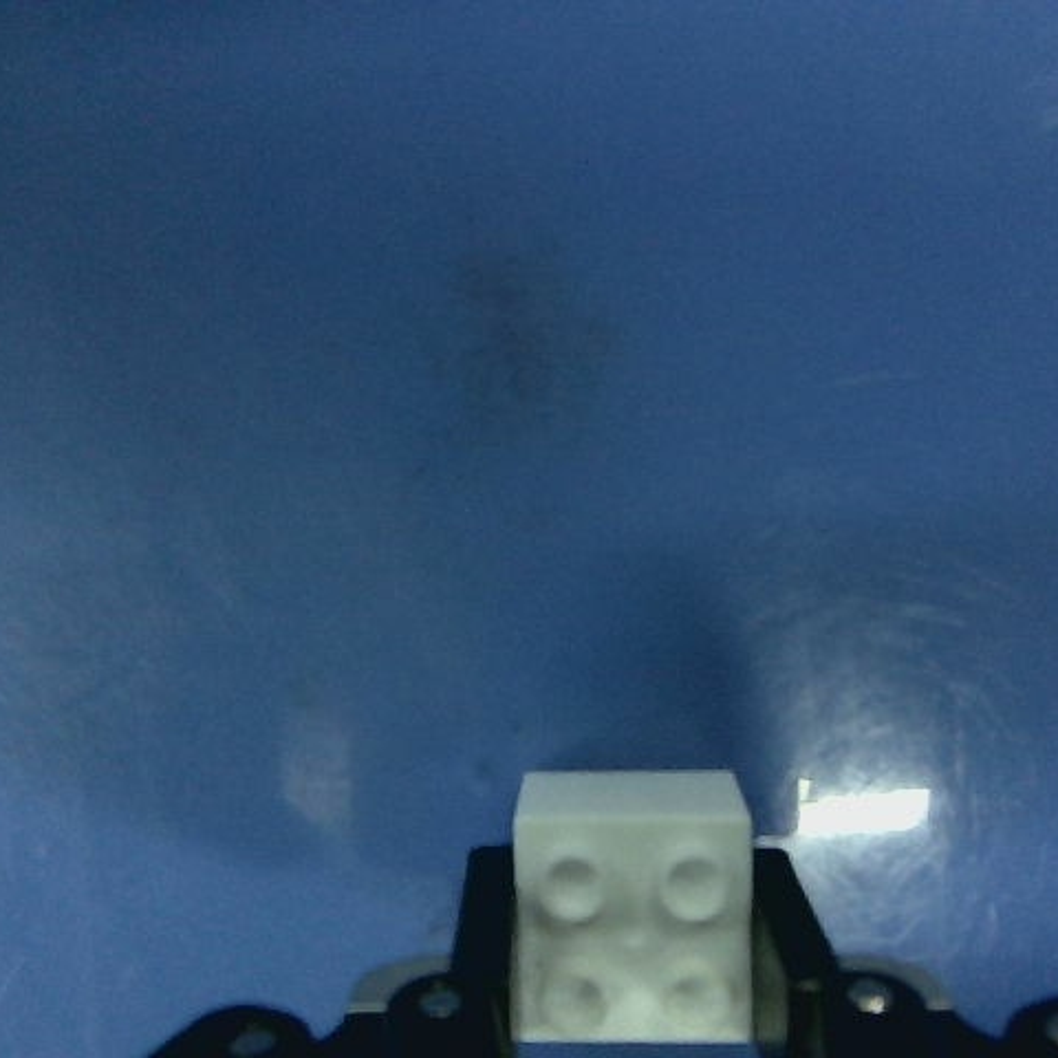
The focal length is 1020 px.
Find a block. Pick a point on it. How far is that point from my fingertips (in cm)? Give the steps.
Where the fingertips would meet: pixel (638, 899), depth ≈ 16.0 cm
Block: pixel (633, 882), depth ≈ 13.8 cm
Ahead = object depth − fingertip depth = 13.8 − 16.0 = -2.2 cm
Right of the fingertips ≈ -0.2 cm
Down from the fingertips ≈ -1.0 cm
Distance = √(ahead² + right² + down²) = √((-2.2)² + (-0.2)² + (-1.0)²) = 2.4 cm
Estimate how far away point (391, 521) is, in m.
0.158
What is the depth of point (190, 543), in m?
0.157
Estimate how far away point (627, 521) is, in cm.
16.0
